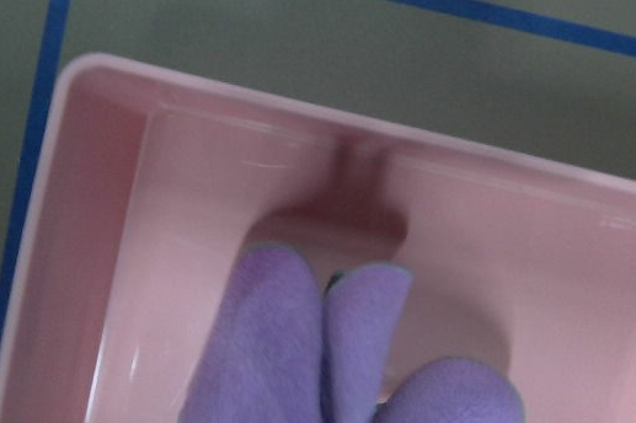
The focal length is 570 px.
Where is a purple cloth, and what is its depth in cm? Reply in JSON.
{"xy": [288, 364], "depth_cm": 20.2}
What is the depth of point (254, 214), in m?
0.301
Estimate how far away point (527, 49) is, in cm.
30.2
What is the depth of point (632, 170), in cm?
30.7
